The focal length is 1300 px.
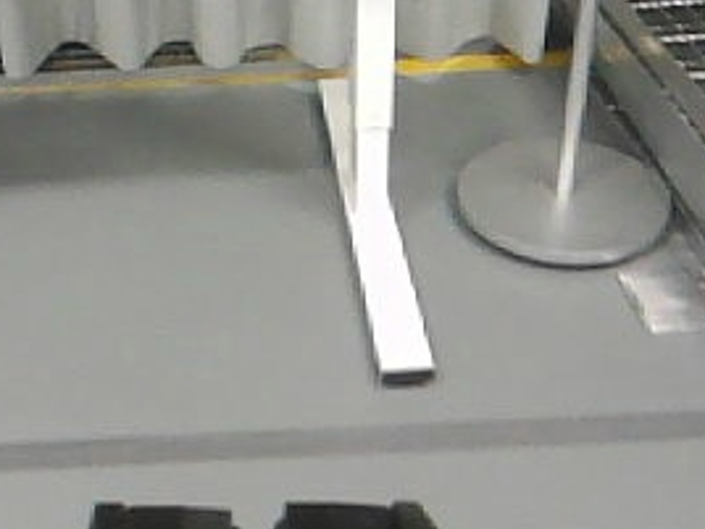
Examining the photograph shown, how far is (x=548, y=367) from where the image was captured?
151.6cm

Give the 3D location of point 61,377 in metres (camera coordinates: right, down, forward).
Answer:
(-0.335, 0.131, 1.480)

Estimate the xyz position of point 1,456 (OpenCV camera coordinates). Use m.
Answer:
(-0.377, 0.207, 1.378)

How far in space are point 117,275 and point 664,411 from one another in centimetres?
68.2

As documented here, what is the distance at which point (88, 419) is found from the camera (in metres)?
1.43

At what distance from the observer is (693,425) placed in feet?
4.74

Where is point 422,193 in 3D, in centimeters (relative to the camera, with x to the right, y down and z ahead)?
(9.5, -9.8, 180.4)

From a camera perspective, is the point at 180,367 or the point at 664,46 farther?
the point at 664,46

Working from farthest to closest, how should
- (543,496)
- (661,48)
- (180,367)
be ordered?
(661,48)
(180,367)
(543,496)

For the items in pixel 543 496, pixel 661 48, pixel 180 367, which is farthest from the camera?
pixel 661 48

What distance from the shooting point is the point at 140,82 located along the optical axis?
203.1 centimetres

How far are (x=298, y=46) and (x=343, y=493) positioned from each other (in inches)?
38.22

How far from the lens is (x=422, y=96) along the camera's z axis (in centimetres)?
202.7

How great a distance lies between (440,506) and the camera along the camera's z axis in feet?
4.28

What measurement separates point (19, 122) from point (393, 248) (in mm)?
658

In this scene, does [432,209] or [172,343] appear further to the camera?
[432,209]

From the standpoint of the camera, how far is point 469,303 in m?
1.61

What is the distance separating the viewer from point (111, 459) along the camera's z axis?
4.526ft

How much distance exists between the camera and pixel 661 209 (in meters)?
1.72

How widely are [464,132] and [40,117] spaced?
642mm

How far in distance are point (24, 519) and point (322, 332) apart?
426 mm

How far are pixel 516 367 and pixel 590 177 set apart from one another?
0.38 meters
